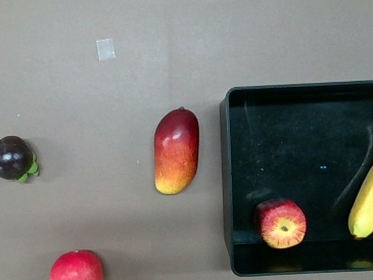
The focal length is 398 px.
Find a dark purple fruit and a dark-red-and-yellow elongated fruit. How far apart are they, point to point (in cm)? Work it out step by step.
Dark purple fruit: at (11, 157), depth ≈ 54.9 cm
Dark-red-and-yellow elongated fruit: at (177, 151), depth ≈ 53.7 cm
Difference in the image plane ≈ 22.8 cm
Depth difference = 54.9 - 53.7 = 1.2 cm
Total distance = √(difference in the image plane² + depth difference²) = √(22.8² + 1.2²) = 22.8 cm
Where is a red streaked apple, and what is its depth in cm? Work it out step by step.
Position in the image: (279, 223)
Opposite edges: (273, 199), (289, 247)
Size in pixels = √((289 - 273)² + (247 - 199)²) = 51 px
Physical size ≈ 6.8 cm
Distance = focal length · physical size / size in pixels = 398 · 6.8 / 51 = 53.1 cm
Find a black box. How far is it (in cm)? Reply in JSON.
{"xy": [299, 143], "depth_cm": 58.7}
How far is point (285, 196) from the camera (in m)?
0.594
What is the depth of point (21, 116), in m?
0.597
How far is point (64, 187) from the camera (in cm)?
60.4
